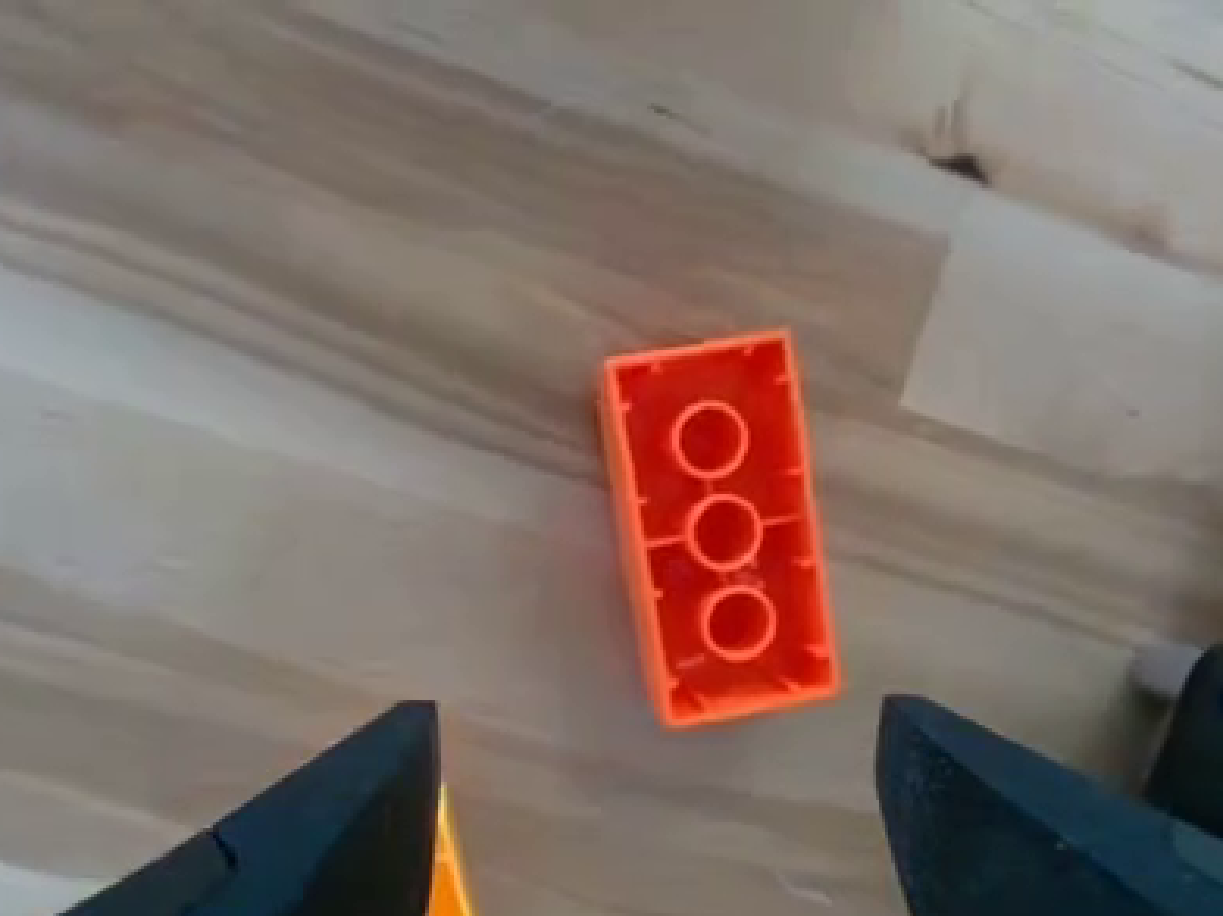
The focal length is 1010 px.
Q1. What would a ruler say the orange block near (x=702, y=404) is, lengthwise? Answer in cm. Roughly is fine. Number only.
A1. 6

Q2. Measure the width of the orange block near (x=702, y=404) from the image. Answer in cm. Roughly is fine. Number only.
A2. 3

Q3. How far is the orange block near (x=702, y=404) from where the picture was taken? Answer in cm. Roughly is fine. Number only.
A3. 17

